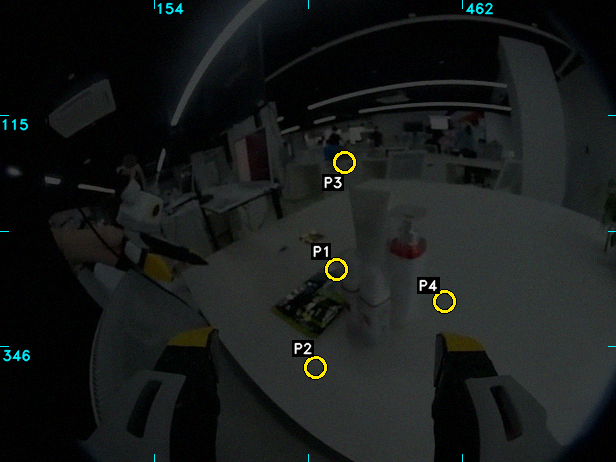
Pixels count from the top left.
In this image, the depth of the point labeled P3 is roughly 2730mm.
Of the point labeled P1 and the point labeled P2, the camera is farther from the point labeled P1.
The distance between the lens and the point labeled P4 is 270mm.
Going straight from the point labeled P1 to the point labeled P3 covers 2612mm.
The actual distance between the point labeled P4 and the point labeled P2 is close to 221mm.
